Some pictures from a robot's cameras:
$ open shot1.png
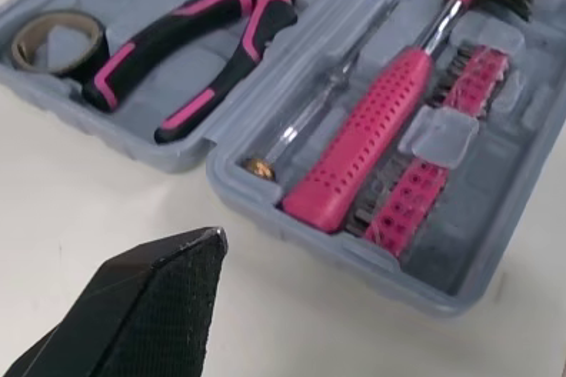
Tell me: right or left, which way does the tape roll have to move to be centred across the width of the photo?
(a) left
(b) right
b
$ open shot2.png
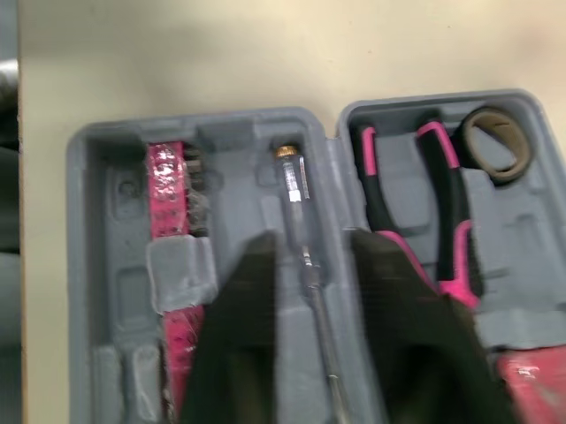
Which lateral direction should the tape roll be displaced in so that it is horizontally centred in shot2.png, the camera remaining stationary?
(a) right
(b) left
b
